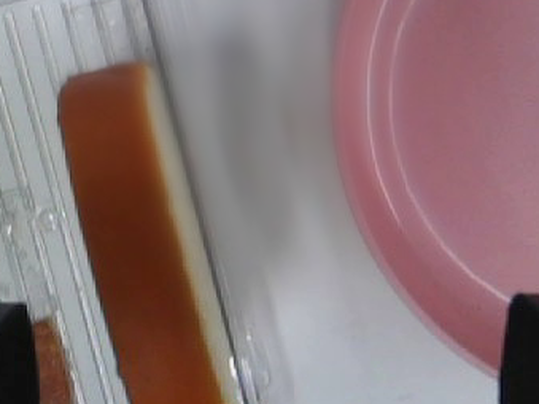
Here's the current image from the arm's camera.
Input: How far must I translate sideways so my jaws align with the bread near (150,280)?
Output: 23 mm to the left.
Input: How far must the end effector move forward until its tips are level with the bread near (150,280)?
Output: Roughly 37 mm ahead of the tips.
